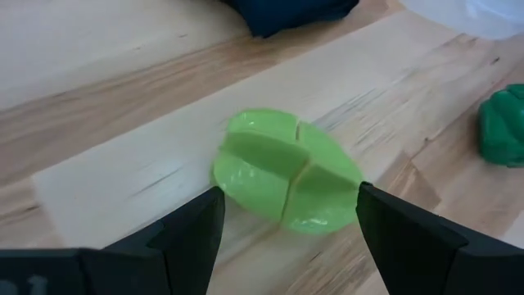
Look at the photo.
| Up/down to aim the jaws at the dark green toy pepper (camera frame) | up |
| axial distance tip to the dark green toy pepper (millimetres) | 79 |
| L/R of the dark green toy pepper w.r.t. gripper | right |
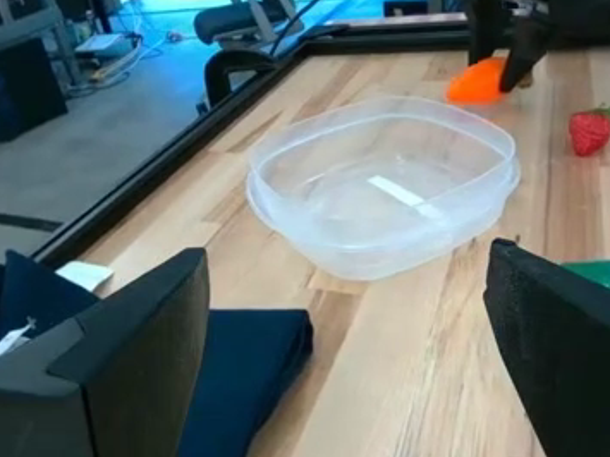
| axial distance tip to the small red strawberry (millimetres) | 319 |
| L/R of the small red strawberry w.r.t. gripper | right |
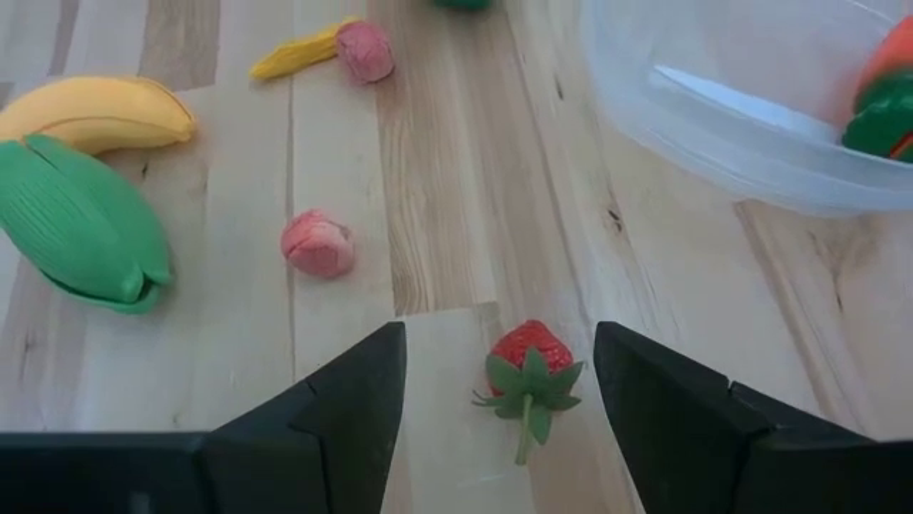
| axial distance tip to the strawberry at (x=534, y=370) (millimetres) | 41 |
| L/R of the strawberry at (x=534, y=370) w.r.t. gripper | right |
